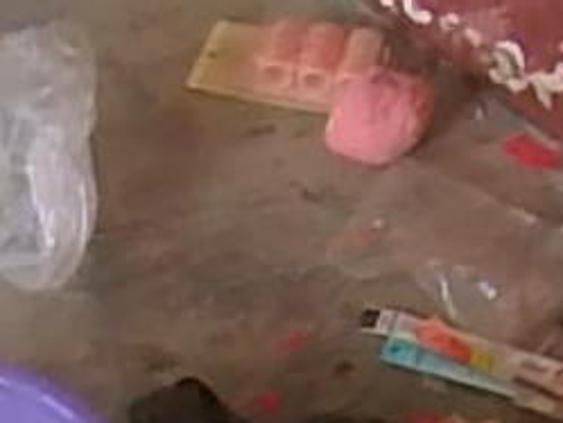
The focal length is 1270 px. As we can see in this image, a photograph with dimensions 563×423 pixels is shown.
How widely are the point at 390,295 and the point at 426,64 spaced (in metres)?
0.345

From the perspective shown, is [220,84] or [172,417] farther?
[220,84]

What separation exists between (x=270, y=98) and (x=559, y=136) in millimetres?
280

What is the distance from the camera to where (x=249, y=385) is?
38.38 inches

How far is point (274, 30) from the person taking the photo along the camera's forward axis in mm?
1295

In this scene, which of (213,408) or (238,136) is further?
(238,136)

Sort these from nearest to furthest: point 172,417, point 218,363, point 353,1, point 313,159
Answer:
point 172,417 < point 218,363 < point 313,159 < point 353,1

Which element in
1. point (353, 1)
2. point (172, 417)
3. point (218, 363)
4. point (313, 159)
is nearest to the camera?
point (172, 417)

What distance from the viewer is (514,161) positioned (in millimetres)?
1188

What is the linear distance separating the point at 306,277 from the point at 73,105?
9.67 inches

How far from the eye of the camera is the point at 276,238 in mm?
1079

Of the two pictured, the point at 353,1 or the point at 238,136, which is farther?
the point at 353,1

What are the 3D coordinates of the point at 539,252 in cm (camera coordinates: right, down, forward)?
(22.3, 3.5, 108.5)

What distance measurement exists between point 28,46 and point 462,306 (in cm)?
44.4

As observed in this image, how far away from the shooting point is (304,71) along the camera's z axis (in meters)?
1.242

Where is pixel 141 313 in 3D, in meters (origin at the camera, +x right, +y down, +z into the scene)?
(-0.113, 0.082, 1.031)

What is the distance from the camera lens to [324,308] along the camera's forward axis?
103.6 centimetres

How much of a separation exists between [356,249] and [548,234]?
17.1 centimetres

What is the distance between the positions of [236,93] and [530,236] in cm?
32.7

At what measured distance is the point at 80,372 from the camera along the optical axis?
0.981m

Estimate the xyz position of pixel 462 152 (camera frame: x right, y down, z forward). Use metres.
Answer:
(0.171, -0.056, 1.193)

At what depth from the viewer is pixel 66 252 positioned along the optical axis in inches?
39.94

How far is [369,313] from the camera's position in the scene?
1028 millimetres
